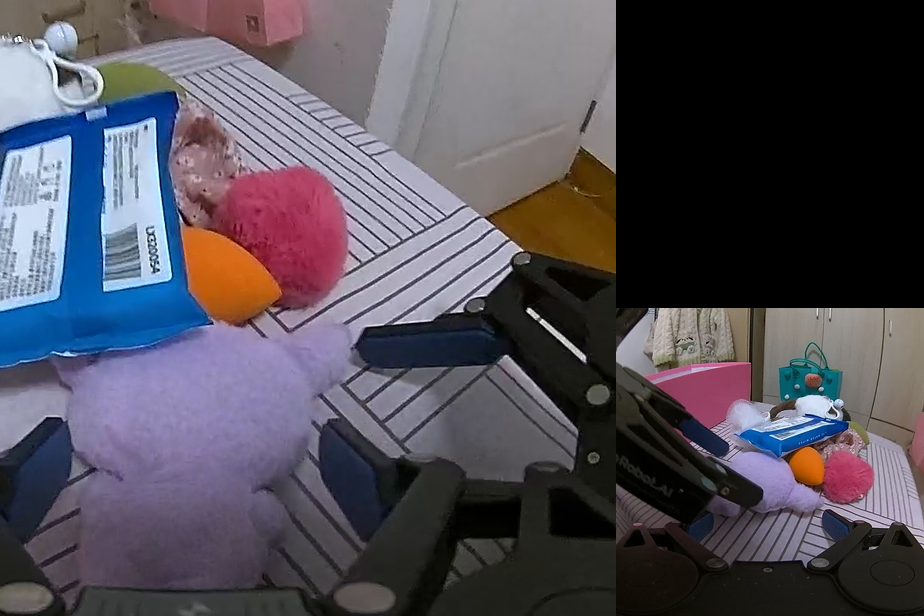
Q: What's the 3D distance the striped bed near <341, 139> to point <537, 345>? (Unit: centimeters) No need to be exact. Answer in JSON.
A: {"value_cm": 21}
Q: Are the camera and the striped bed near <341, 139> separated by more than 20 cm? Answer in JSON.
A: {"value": true}
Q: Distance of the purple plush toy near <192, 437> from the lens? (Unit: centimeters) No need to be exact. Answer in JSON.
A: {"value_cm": 16}
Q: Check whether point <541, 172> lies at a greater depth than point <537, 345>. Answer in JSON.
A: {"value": true}
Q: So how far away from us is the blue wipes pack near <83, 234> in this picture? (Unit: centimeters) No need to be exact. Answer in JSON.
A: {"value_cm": 19}
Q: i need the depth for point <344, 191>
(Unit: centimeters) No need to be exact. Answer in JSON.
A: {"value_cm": 31}
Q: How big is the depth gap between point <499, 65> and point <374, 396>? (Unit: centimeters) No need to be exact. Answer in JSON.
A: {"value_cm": 75}
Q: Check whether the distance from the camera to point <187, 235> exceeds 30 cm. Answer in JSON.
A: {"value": false}
